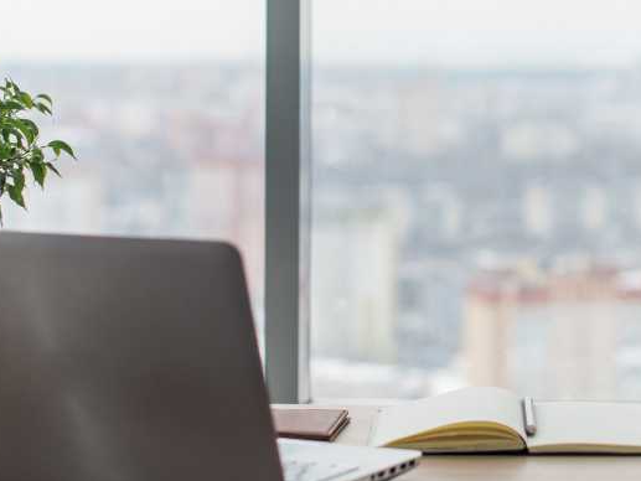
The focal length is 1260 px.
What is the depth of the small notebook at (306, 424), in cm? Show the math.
Opposite edges: (272, 417), (349, 422)
Real size ≈ 9.6 cm
Size in pixels = √((349 - 272)² + (422 - 417)²) = 77 px
Depth = focal length · real size / size in pixels = 1260 · 9.6 / 77 = 157.1 cm
